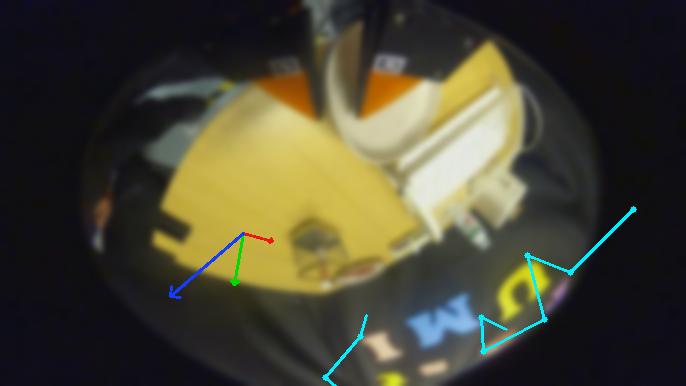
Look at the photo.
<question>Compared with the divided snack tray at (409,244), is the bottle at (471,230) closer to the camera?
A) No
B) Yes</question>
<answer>B)</answer>
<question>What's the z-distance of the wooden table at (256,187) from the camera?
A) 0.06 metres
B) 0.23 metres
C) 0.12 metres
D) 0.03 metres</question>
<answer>B)</answer>
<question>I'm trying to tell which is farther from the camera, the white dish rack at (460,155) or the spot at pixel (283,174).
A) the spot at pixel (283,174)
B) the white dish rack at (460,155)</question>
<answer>B)</answer>
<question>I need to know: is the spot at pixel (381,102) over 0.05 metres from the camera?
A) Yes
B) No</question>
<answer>A)</answer>
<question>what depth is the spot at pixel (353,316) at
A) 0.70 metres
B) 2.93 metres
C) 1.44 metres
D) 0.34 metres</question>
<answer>A)</answer>
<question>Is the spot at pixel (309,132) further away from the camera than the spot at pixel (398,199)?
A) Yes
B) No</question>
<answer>B)</answer>
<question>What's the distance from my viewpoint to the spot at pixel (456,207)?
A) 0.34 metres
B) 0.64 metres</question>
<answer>A)</answer>
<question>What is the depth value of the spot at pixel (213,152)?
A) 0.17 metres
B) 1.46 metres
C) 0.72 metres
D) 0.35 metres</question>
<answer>A)</answer>
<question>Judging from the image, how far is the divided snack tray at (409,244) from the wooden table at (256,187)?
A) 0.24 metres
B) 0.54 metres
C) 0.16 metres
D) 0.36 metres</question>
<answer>B)</answer>
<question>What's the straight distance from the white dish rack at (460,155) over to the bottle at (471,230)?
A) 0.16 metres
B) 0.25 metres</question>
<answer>B)</answer>
